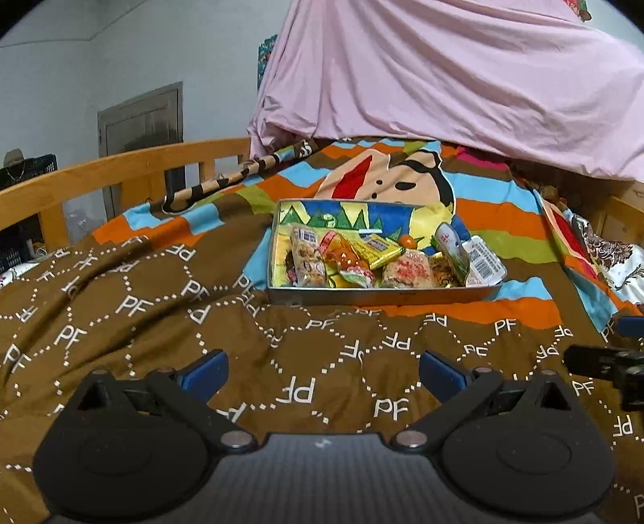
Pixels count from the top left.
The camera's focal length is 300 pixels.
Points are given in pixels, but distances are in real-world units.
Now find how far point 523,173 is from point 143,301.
approx. 91.2 cm
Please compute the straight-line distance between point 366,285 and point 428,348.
approx. 11.8 cm
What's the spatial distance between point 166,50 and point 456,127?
approx. 158.1 cm
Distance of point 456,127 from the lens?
approx. 68.5 cm
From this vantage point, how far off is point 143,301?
approx. 26.4 cm
